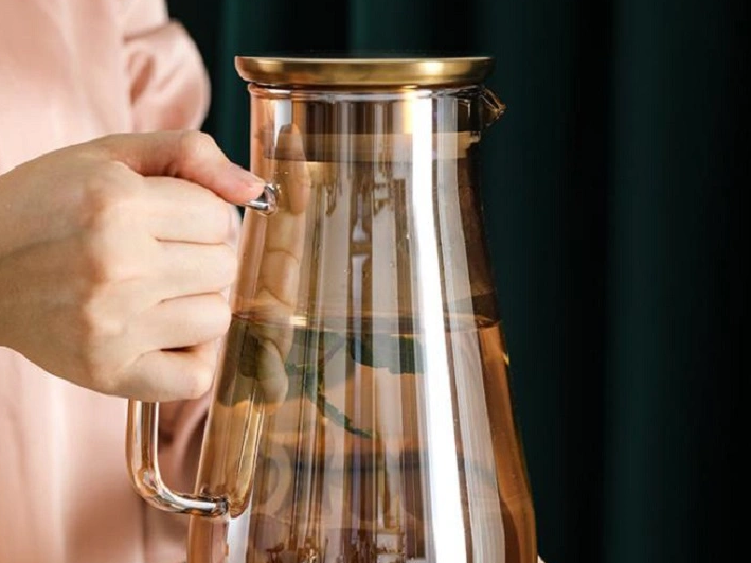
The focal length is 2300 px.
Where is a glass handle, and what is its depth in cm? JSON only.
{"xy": [152, 467], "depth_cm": 84.7}
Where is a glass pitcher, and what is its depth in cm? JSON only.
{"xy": [360, 402], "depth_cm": 82.4}
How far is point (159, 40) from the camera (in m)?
1.10
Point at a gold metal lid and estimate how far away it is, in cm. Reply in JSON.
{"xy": [364, 70], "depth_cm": 80.8}
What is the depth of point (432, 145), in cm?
84.4
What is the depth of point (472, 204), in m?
0.87
